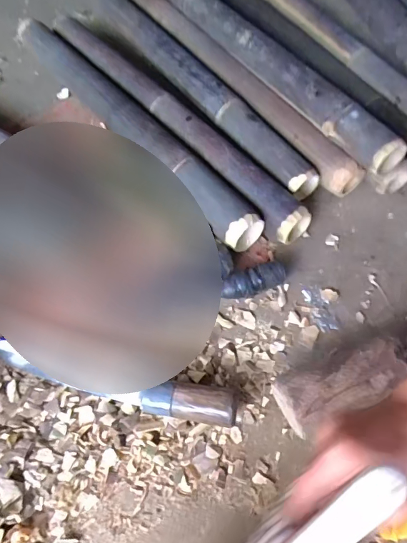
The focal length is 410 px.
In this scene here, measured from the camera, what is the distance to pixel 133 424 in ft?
1.59

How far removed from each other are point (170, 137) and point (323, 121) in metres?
0.23

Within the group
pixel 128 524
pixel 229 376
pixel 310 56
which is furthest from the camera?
pixel 310 56

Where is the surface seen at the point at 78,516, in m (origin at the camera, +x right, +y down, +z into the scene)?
(-0.136, 0.266, 0.447)

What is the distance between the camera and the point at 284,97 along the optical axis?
2.114ft

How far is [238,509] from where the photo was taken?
447mm

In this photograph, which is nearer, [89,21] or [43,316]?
[43,316]

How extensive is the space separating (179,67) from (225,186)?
28.4cm

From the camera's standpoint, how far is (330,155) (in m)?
0.59

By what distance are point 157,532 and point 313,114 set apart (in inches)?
22.90

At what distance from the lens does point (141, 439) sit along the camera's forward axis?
0.48m

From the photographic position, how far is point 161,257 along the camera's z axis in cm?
57.3

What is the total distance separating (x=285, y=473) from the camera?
463mm

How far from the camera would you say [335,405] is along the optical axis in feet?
1.42

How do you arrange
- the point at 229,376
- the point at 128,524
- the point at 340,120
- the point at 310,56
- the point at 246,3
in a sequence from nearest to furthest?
the point at 128,524 → the point at 229,376 → the point at 340,120 → the point at 310,56 → the point at 246,3

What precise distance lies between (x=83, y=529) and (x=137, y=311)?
255 mm

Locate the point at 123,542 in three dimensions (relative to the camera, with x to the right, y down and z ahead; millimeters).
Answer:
(-85, 288, 437)

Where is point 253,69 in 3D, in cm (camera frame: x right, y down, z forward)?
(8.3, -33.2, 67.7)

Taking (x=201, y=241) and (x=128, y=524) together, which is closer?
(x=128, y=524)

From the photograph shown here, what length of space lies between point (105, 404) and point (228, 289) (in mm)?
209

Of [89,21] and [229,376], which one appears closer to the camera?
[229,376]

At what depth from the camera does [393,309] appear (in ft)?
1.77

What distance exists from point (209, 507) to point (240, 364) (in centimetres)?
16.2
